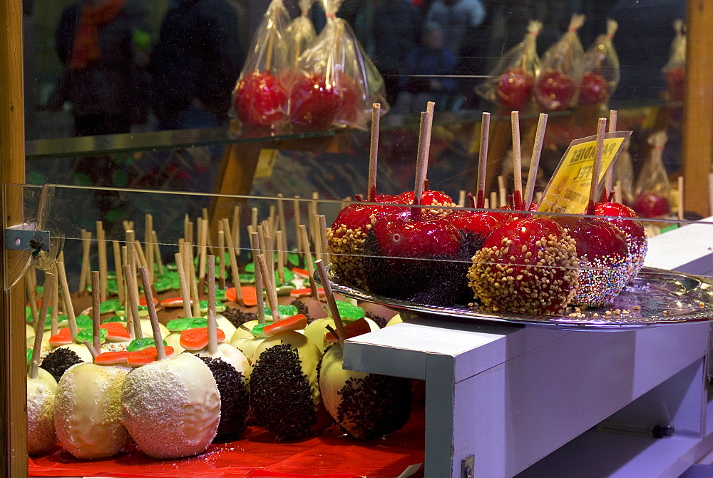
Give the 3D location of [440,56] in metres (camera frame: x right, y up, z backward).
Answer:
(0.11, 0.25, -1.07)

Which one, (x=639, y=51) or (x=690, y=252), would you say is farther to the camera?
(x=639, y=51)

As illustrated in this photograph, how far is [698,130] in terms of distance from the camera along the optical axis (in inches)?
34.5

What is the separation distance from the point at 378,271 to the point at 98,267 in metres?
0.70

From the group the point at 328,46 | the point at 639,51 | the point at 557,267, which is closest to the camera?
the point at 557,267

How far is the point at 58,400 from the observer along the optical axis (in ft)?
3.15

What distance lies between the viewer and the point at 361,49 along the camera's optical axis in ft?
3.83

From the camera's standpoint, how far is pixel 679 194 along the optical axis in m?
0.85

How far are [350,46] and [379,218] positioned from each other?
14.9 inches

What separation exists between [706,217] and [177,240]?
0.56 metres

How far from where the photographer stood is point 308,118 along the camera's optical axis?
1348 millimetres

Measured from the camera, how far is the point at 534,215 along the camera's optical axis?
33.6 inches

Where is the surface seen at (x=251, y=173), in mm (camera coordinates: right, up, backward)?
(-142, 88, -1069)

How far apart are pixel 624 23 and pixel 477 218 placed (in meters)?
0.34

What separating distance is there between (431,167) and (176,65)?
400 mm

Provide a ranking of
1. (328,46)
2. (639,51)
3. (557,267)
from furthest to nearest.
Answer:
(328,46) > (639,51) > (557,267)

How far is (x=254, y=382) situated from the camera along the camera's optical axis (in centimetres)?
102

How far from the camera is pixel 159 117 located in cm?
99

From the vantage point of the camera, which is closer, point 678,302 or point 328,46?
point 678,302

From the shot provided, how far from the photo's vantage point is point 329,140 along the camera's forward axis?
3.95ft

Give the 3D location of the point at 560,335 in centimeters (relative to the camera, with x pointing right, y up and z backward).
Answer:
(24, -11, -94)

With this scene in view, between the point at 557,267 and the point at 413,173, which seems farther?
the point at 413,173

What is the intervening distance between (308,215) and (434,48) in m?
0.35
